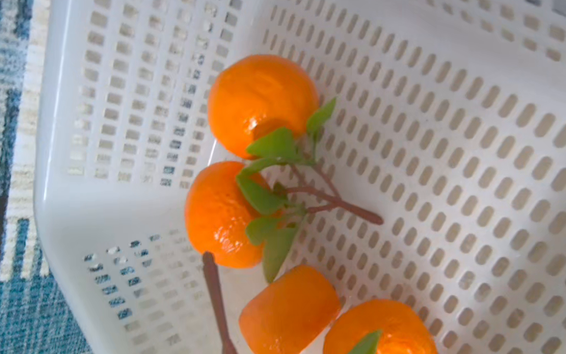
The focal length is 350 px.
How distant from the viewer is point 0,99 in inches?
11.97

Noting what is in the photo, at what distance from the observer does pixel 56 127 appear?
0.841ft

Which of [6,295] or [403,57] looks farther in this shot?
[6,295]

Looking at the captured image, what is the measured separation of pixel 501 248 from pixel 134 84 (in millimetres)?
243

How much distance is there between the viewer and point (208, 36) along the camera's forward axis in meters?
0.27

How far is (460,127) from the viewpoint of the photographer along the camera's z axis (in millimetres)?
169

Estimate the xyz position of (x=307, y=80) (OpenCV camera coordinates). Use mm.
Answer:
(16, -49, 204)

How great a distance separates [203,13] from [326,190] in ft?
0.44

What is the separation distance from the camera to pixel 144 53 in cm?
25.7

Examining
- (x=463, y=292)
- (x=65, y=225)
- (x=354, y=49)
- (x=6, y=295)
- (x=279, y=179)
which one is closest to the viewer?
(x=463, y=292)

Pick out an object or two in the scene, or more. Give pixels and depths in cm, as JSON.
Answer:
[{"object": "white basket", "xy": [544, 175], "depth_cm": 14.1}]

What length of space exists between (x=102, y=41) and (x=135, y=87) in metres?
0.03

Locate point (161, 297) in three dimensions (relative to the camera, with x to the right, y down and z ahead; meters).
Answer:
(-0.077, 0.076, 0.247)

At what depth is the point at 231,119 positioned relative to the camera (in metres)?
0.20

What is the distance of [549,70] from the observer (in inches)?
5.40

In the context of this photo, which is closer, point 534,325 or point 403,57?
point 534,325

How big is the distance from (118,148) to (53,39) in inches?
2.57

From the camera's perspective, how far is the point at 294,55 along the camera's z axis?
252 millimetres
